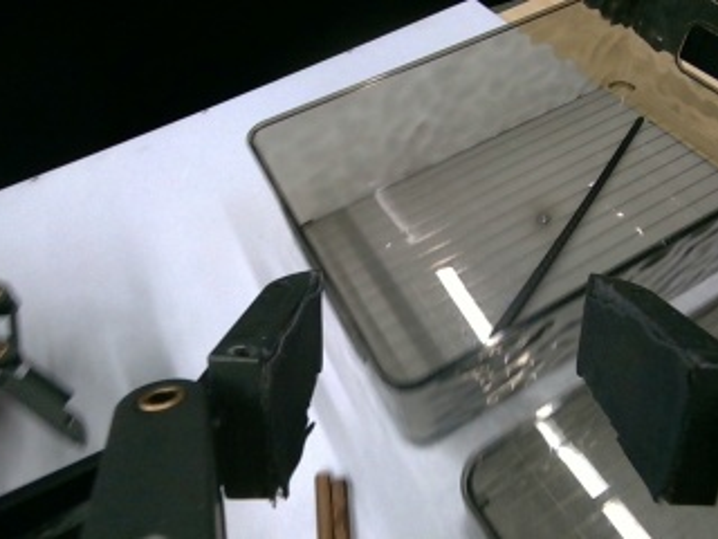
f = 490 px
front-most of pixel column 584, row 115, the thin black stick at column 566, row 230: The thin black stick at column 566, row 230
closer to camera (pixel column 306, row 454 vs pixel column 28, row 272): Pixel column 306, row 454
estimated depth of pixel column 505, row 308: 24.5 centimeters
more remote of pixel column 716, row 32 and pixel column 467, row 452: Pixel column 716, row 32
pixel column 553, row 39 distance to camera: 27.9 centimeters
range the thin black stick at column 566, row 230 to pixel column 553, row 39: 11.6 centimeters
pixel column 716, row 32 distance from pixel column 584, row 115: 8.2 centimeters
